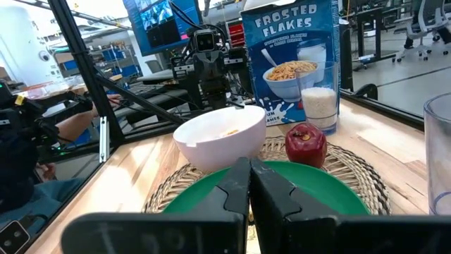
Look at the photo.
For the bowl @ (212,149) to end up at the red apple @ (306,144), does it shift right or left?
right
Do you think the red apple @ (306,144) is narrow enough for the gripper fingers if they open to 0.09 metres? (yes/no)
yes
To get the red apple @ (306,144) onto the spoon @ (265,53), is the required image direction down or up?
up
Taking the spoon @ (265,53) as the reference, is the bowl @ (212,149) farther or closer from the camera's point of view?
closer
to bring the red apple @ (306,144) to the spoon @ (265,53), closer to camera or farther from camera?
farther
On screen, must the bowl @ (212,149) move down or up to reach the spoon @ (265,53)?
up
